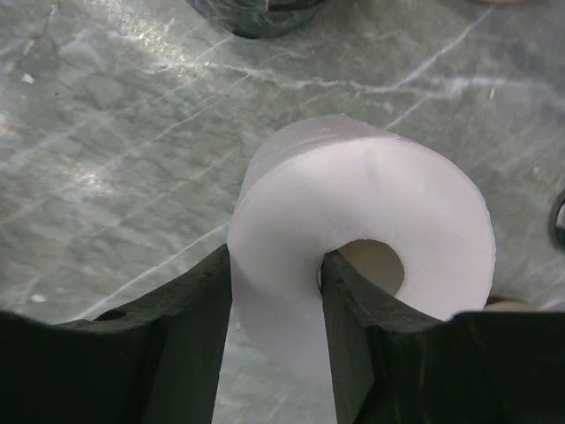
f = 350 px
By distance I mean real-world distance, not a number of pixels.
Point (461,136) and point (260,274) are 208 mm apart.
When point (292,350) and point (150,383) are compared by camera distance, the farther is point (292,350).
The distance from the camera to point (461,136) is 263 mm.
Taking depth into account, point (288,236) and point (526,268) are 276 mm apart.
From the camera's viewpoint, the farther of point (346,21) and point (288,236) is point (346,21).
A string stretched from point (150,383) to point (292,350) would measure 91 mm.
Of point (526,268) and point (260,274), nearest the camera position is point (260,274).
